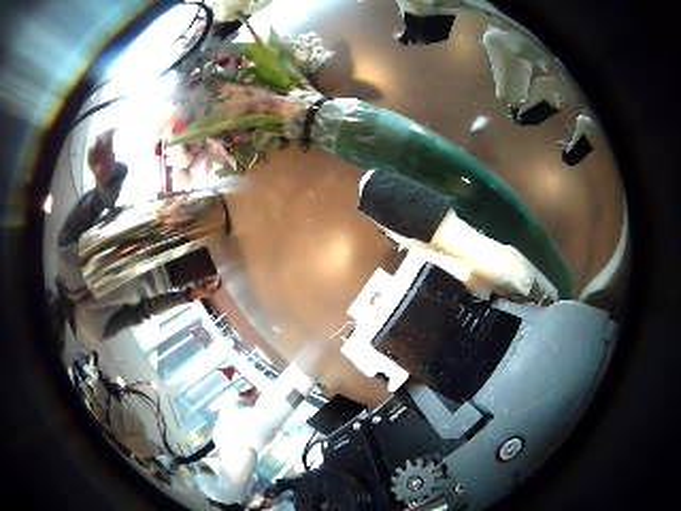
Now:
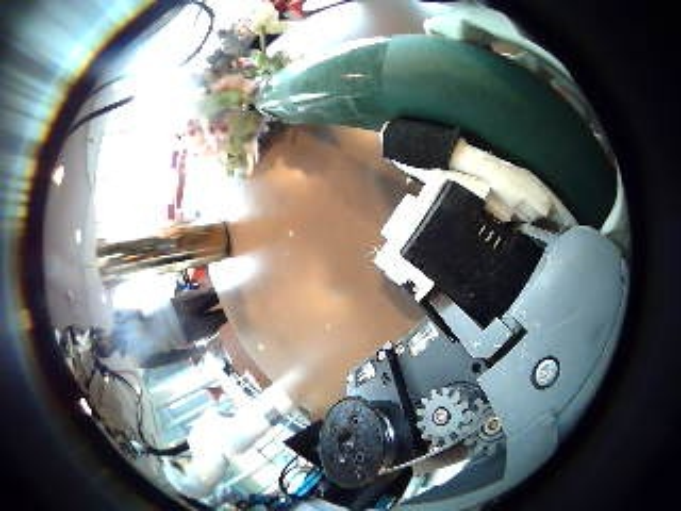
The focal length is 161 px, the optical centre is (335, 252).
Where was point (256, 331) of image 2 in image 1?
[268, 313]
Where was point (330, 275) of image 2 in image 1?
[371, 246]
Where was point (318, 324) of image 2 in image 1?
[350, 305]
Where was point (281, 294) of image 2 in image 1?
[301, 273]
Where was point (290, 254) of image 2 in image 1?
[311, 222]
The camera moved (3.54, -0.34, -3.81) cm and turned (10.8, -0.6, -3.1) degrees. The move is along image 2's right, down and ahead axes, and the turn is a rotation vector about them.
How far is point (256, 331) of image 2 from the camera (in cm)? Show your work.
In image 1: (268, 313)
Lens distortion: too large to triangulate
Depth by eye ≈ 30.1 cm
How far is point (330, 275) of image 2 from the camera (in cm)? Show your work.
In image 1: (371, 246)
Lens distortion: small
With the camera's turn undone = (371, 246) rotated by (-10.8, 0.6, 3.1) degrees = (373, 279)
Shift in x = 373 - 330 = 43 px
Pixels from centre = 373 - 335 = 38 px
Depth = (focal length × move right - pixels from centre × move ahead) / shift = (161 × 3.54 - 38 × (-3.81)) / 43 = (569.94 - (-144.78)) / 43 = 714.72 / 43 = 16.6 cm
